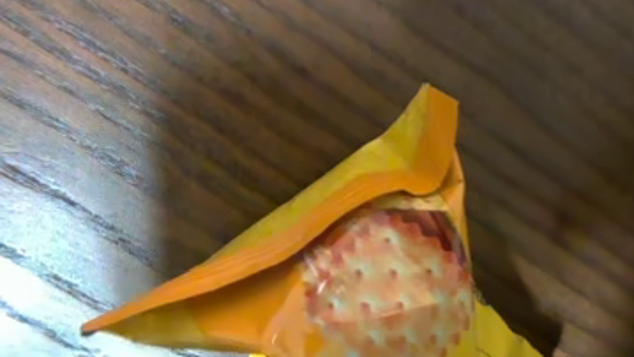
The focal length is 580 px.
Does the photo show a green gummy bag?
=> no
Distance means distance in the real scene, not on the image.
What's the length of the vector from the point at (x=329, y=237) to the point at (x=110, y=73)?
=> The Euclidean distance from the point at (x=329, y=237) to the point at (x=110, y=73) measures 2.0 in.
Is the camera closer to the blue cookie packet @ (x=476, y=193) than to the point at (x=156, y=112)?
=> No blue cookie packet in view, so I can't say.
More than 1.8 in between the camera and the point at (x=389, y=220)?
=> yes
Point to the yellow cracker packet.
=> (x=371, y=290)
